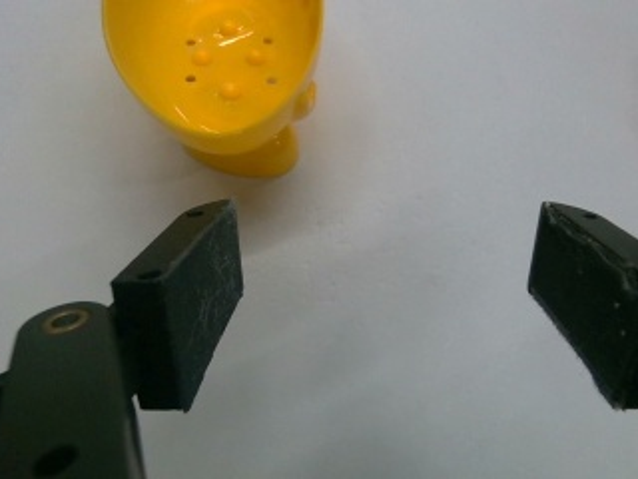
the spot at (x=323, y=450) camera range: 5.6 inches
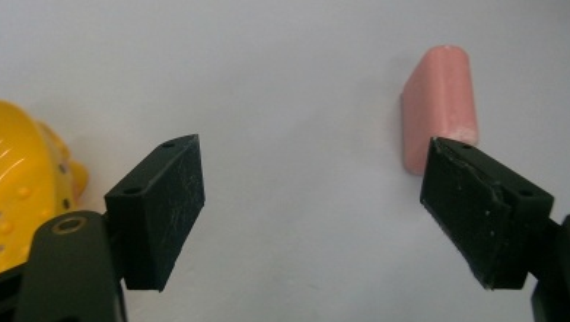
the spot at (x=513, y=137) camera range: 9.6 inches
